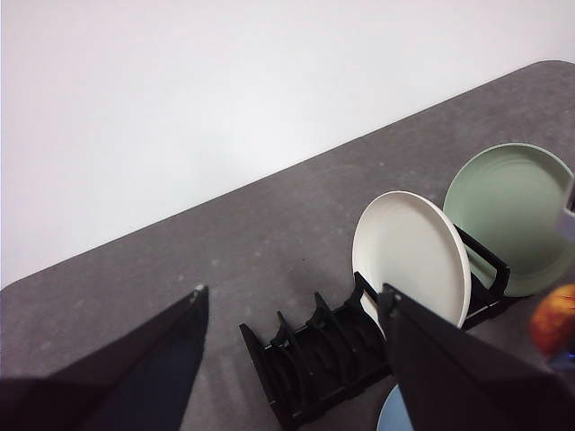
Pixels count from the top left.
Input: Can you tell if the point at column 91, row 208 is closer to the camera than the point at column 285, row 289?
Output: no
Input: I'd like the distance from the camera to the point at column 48, row 363. In cm, please.
Output: about 64.6 cm
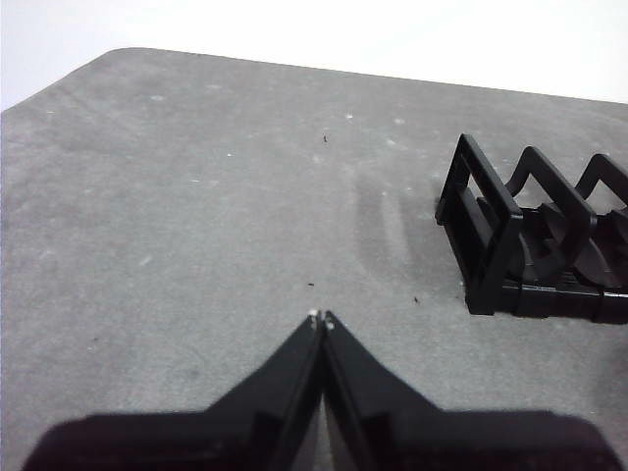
Input: Can you tell if the point at column 292, row 362 is closer to the camera than the point at column 295, row 313?
Output: yes
Input: I'd like the distance from the camera to the point at column 35, row 301. In cm, please.
Output: about 26.3 cm
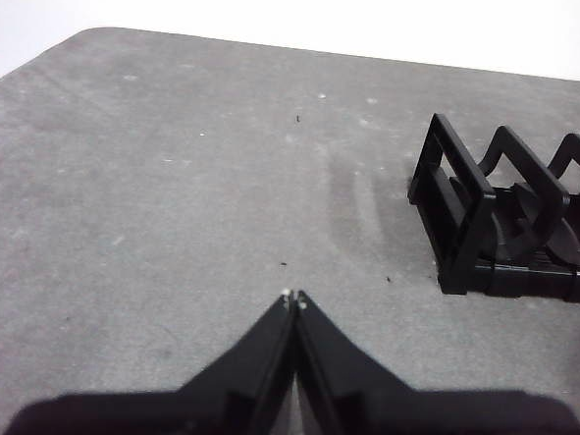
Input: Can you tell if the point at column 338, row 37 is closer to the camera than the point at column 1, row 378?
Output: no
Input: I'd like the distance from the camera to the point at column 510, row 69. In cm, please.
Output: about 73.6 cm
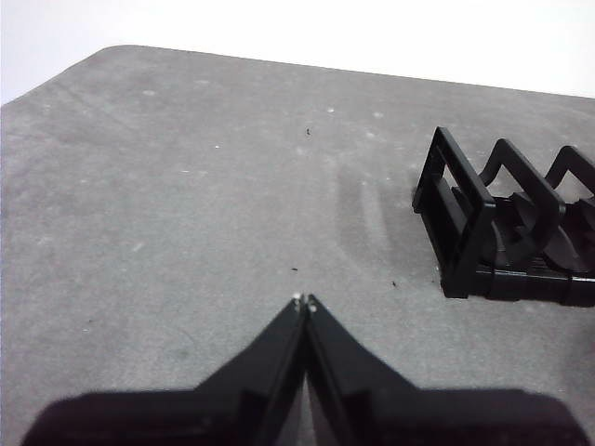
Input: Can you tell if the point at column 52, row 127 is closer to the camera than the point at column 488, row 134?
Output: yes
Input: I'd like the distance from the camera to the point at column 272, row 114. In cm, please.
Output: about 52.7 cm
